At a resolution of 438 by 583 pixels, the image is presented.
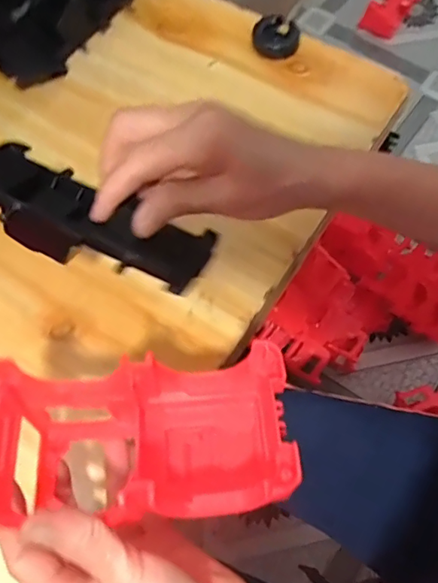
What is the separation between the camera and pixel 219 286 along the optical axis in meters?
0.42

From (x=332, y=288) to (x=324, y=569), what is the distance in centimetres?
44.2

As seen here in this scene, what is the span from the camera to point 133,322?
409 mm

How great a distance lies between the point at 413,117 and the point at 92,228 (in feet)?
3.65

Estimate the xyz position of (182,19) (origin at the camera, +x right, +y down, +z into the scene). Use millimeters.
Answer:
(-35, -279, 577)

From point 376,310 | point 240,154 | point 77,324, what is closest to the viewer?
point 240,154

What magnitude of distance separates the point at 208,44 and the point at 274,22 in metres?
0.07

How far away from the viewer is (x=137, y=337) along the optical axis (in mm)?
404

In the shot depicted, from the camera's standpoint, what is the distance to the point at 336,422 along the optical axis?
452mm

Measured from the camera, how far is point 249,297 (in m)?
0.41

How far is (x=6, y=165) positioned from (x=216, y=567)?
0.878 ft

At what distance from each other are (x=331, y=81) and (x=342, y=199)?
0.814ft

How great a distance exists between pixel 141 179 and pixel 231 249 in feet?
0.51

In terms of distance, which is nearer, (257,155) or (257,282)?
(257,155)

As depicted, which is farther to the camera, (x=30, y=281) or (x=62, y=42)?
(x=62, y=42)

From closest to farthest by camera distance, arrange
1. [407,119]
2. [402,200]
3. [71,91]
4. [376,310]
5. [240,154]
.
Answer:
1. [240,154]
2. [402,200]
3. [71,91]
4. [376,310]
5. [407,119]

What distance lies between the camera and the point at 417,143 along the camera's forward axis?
117.6cm

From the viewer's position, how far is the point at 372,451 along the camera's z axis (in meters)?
0.44

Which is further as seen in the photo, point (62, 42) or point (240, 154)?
point (62, 42)

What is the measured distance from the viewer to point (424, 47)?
1285 mm

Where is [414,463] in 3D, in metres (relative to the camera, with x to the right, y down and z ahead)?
(0.170, 0.150, 0.426)

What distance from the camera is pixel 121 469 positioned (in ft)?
1.01

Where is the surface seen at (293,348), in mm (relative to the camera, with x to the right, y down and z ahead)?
(118, 91, 805)
